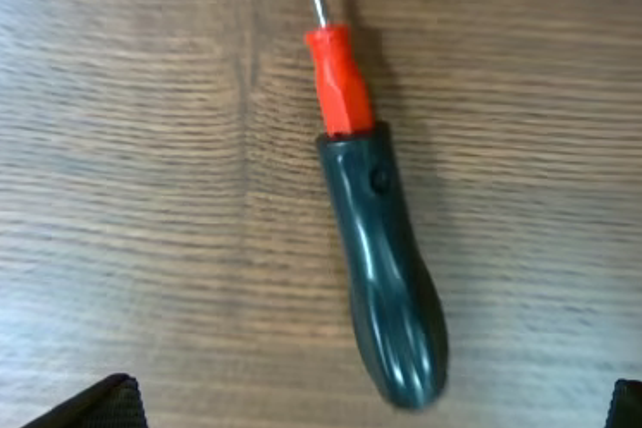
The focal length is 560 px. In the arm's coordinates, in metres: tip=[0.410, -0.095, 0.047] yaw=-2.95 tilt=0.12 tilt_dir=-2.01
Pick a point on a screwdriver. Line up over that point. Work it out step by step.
Screwdriver: pixel (400, 325)
Spot straight below the gripper: (365, 291)
Error right in the image: about 0.008 m
Error up in the image: about -0.009 m
Image right, in the arm's axes = (cos(yaw), sin(yaw)) = (cos(-2.95), sin(-2.95)) = (-0.982, -0.190)
Image up, in the arm's axes = (-sin(yaw), cos(yaw)) = (0.190, -0.982)
Move = error right * image right + error up * image up = 0.008 * (-0.982, -0.190) + (-0.009) * (0.190, -0.982) = (-0.010, 0.007) m
Target = tip + move = (0.410, -0.095) + (-0.010, 0.007) = (0.400, -0.088) m
Length of the move = sqrt((-0.010)^2 + 0.007^2) = 0.012 m
Lined up already (within 0.02 m)? 0.012 < 0.02, so yes
